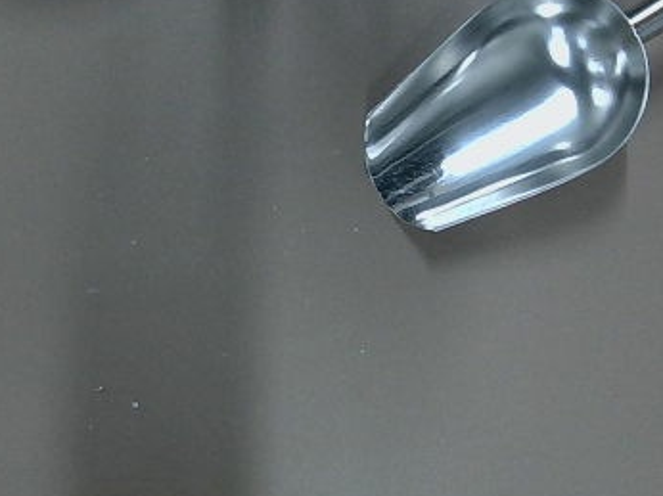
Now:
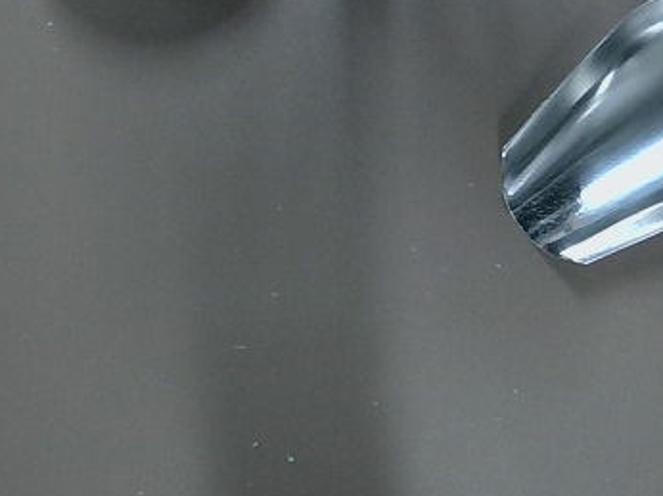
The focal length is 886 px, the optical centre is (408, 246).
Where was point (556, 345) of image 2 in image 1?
[405, 309]
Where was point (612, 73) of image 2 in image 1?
[474, 54]
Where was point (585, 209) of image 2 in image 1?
[441, 180]
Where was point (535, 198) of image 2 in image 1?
[395, 167]
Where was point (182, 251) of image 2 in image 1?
[43, 191]
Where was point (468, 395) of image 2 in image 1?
[316, 352]
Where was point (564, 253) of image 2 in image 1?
[418, 219]
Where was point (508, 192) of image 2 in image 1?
[370, 158]
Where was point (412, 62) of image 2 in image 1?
[290, 27]
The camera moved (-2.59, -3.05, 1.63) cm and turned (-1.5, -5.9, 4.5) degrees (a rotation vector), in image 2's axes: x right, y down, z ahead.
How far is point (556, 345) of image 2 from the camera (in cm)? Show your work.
Match in image 1: (405, 309)
Lens distortion: small
Corrected for the turn = (405, 309) rotated by (1.5, 5.9, -4.5) degrees = (500, 282)
Disparity in y = 282 - 345 = -63 px
Pixels from centre = 282 - 246 = 36 px
Depth = (focal length * move down - pixels from centre * move ahead) / disparity = (886 * (-3.05) - 36 * 1.63) / (-63) = (-2702.3 - 58.68) / (-63) = -2760.98 / (-63) = 43.8 cm
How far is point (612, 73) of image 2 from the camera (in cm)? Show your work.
Match in image 1: (474, 54)
Lens distortion: small
Corrected for the turn = (474, 54) rotated by (1.5, 5.9, -4.5) degrees = (551, 19)
Disparity in x = 551 - 612 = -61 px
Pixels from centre = 551 - 408 = 143 px
Depth = (focal length * move right - pixels from centre * move ahead) / disparity = (886 * (-2.59) - 143 * 1.63) / (-61) = (-2294.74 - 233.09) / (-61) = -2527.83 / (-61) = 41.4 cm
